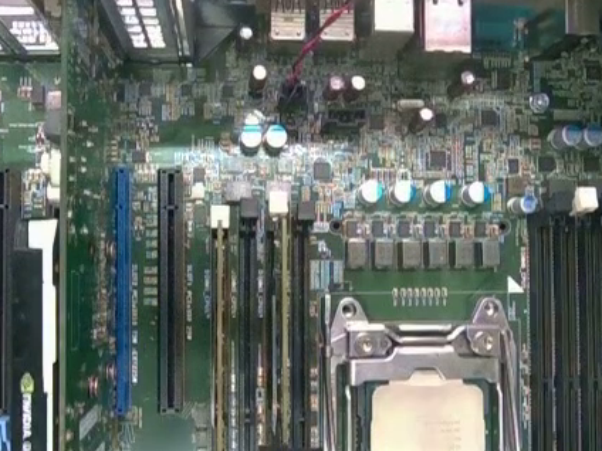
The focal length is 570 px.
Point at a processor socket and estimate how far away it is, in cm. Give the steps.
Position in the image: (420, 421)
Edge pixels: (328, 415), (520, 415)
Apparent size = 520 - 328 = 192 px
True size ≈ 7.4 cm
Distance from the camera = focal length · true size / apparent size = 570 · 7.4 / 192 = 22.0 cm
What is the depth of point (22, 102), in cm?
21.4
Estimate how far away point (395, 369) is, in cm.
21.1
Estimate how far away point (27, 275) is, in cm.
14.3
